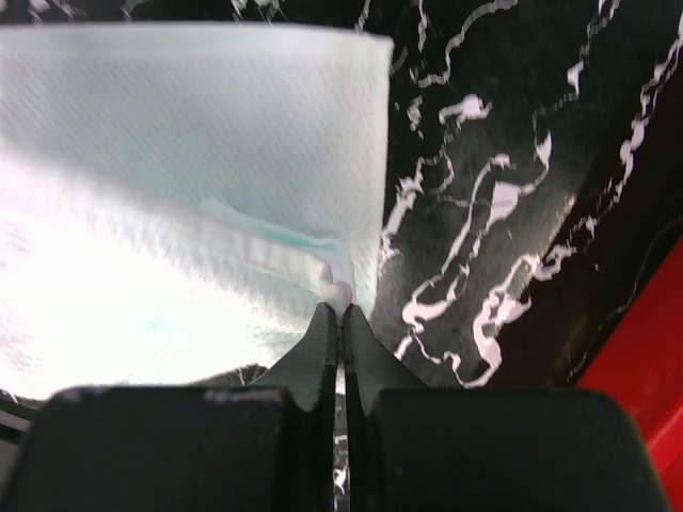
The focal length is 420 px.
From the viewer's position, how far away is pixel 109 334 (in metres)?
0.25

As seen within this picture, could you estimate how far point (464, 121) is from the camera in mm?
199

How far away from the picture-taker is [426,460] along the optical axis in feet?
0.10

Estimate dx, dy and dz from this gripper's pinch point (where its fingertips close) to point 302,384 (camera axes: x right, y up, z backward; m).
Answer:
(-0.006, -0.004, 0.069)

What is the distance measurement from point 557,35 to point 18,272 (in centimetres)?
29.3

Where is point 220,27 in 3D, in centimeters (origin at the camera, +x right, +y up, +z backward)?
(-5.9, 10.9, -19.3)

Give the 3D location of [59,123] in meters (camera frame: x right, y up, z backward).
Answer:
(-0.151, 0.072, -0.217)

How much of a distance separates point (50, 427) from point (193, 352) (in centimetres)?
23.1

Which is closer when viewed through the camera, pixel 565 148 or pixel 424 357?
pixel 565 148

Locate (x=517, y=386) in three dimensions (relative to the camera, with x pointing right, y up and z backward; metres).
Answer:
(0.101, -0.075, -0.246)

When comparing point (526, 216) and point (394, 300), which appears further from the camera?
point (394, 300)

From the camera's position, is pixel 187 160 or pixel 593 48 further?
pixel 187 160

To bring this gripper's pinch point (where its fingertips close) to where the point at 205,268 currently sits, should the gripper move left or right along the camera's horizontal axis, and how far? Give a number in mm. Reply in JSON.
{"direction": "left", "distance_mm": 50}

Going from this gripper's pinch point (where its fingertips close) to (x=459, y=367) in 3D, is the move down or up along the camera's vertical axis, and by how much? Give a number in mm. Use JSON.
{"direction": "down", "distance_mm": 44}

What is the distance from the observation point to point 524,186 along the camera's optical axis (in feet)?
0.68

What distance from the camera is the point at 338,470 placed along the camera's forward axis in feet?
0.34

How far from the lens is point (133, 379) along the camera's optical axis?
0.867ft

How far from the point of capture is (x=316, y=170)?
0.692 feet

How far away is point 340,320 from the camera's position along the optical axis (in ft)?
0.43

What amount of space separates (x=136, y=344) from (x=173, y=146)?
121 mm

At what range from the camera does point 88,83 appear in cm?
20.9

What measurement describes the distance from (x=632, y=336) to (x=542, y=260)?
5.6 centimetres

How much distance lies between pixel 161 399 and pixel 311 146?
0.611 ft

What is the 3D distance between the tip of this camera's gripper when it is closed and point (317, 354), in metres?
0.05

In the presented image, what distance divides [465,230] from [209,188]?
13.6cm
